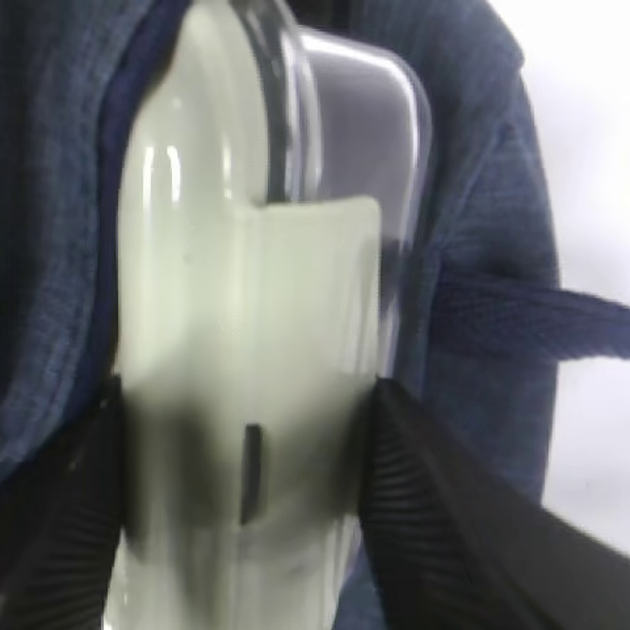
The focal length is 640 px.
Along the tool's up/down axis, how far is the lunch box @ (248, 341) from the gripper's pointing line?
=> 0.028 m up
